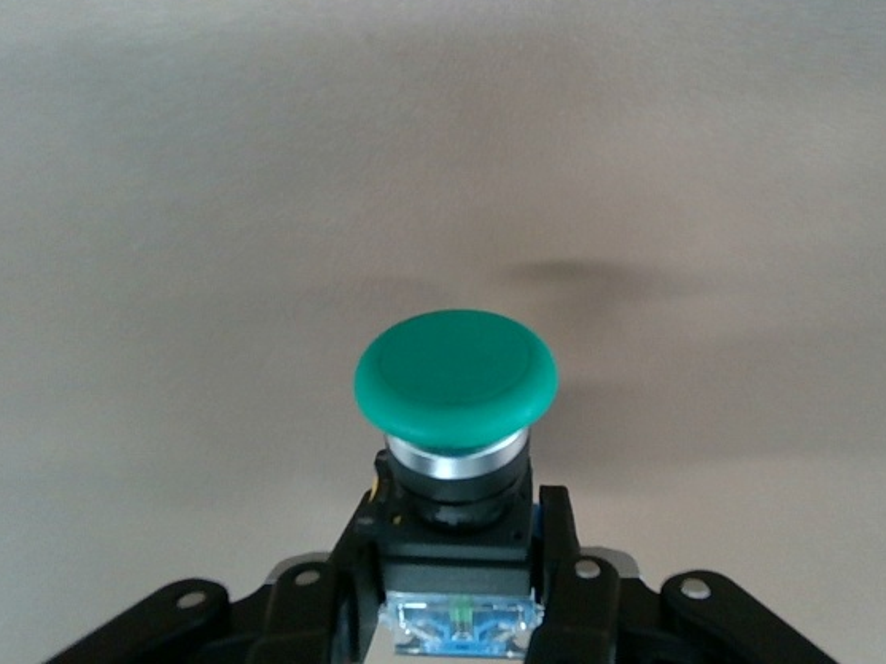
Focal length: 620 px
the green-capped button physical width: 3.9cm
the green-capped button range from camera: 11.7cm
